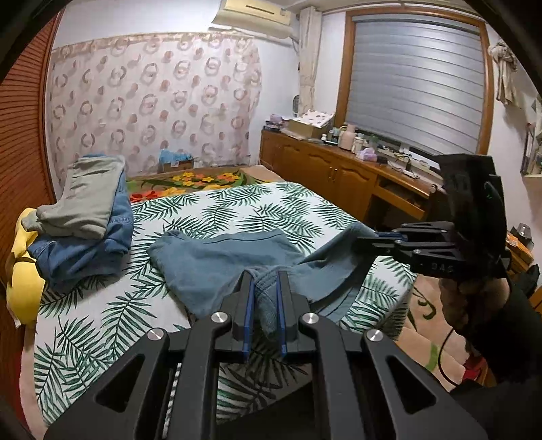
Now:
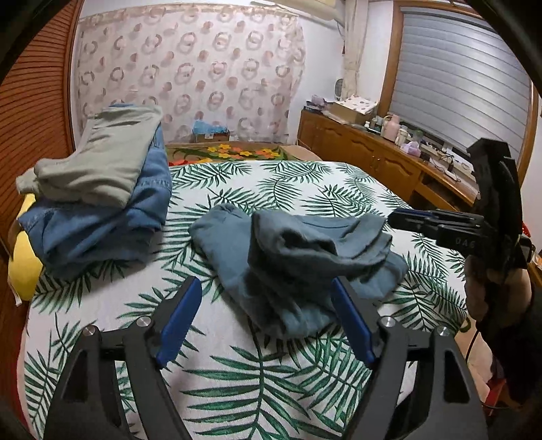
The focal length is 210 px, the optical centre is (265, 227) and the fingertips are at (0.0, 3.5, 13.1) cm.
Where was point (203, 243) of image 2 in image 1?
[156, 259]
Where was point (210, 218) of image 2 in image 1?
[161, 242]
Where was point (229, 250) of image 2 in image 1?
[173, 263]
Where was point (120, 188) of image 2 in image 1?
[98, 225]
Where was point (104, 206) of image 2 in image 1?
[88, 238]
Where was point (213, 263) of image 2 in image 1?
[162, 272]
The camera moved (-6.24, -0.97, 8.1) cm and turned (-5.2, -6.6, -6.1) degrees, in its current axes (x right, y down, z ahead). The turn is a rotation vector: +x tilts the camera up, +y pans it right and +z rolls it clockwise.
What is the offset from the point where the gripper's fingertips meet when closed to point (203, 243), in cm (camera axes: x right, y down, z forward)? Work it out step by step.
In image 1: (156, 259)
Lens distortion: too large to triangulate
Depth ≈ 19.8 cm
Right of the camera ≈ -6.1 cm
Down from the camera ≈ 1.6 cm
Offset = (right, down, depth) - fingertips = (-6.1, 1.6, 19.8) - (0.0, 3.5, 13.1) = (-6.1, -1.9, 6.7) cm
Between the fingers? no
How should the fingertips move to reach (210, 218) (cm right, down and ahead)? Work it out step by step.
In image 1: (161, 242)
Lens distortion: too large to triangulate
Depth ≈ 21.7 cm
Right of the camera ≈ -5.9 cm
Down from the camera ≈ -0.9 cm
Offset = (right, down, depth) - fingertips = (-5.9, -0.9, 21.7) - (0.0, 3.5, 13.1) = (-5.9, -4.4, 8.6) cm
Between the fingers? no
